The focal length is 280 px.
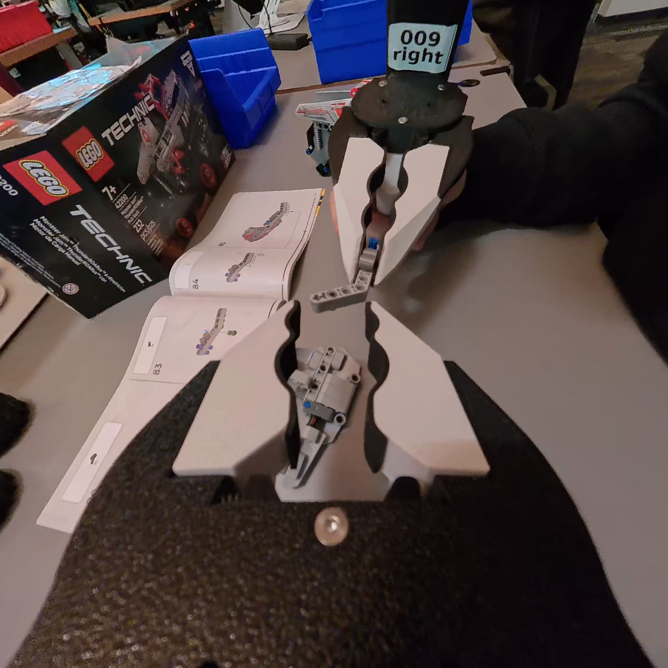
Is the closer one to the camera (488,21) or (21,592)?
(21,592)

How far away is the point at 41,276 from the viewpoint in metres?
0.25

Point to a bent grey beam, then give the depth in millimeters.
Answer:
(341, 294), 146 millimeters

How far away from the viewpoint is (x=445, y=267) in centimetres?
26.4

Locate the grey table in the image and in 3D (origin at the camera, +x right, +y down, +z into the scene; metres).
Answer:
[506, 361], at (0.126, 0.020, 0.205)

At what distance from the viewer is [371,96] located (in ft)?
0.63

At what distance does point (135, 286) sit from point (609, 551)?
1.360 ft

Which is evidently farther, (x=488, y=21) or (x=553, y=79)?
(x=553, y=79)

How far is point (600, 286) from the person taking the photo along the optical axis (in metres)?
0.23

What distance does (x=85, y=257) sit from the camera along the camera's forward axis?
0.26 meters

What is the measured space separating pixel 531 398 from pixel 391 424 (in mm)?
166

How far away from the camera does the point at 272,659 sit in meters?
0.04

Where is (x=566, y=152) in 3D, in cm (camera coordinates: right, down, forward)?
(19.7, -15.4, 23.7)

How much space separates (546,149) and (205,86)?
1.357ft

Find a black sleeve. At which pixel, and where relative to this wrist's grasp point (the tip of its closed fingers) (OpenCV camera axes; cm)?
(542, 173), offset (18.0, -12.4, 9.0)

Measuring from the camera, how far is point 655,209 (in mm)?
205

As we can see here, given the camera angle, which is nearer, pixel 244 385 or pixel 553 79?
pixel 244 385

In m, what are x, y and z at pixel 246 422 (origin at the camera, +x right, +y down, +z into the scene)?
(-0.023, 0.023, 0.074)

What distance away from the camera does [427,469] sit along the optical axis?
63 mm

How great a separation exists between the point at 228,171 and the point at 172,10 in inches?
120.32
